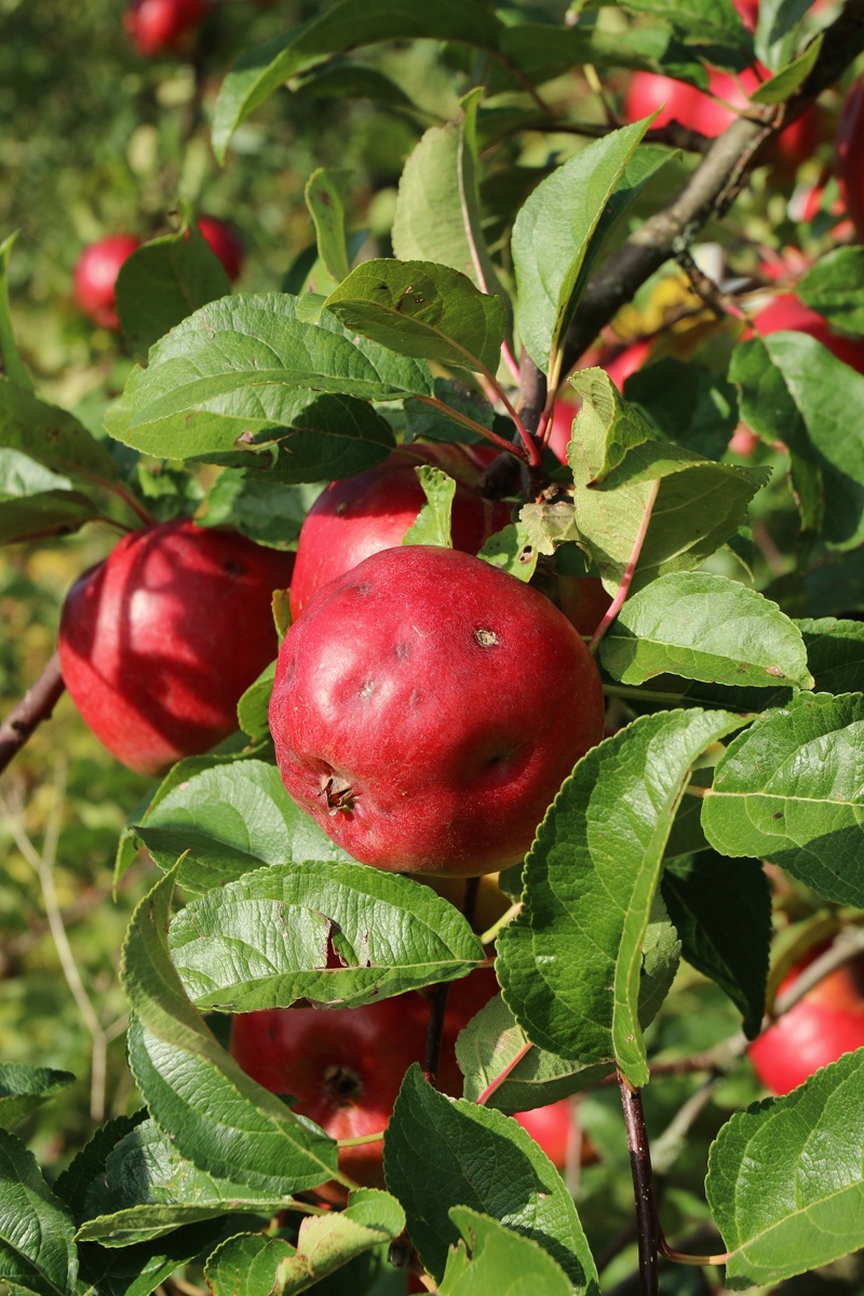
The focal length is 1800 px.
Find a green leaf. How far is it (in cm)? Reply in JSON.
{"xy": [599, 892], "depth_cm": 38.7}
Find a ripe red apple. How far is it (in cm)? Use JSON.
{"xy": [433, 712], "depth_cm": 38.5}
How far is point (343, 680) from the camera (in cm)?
38.9
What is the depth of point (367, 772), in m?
0.389
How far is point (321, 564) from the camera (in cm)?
46.2
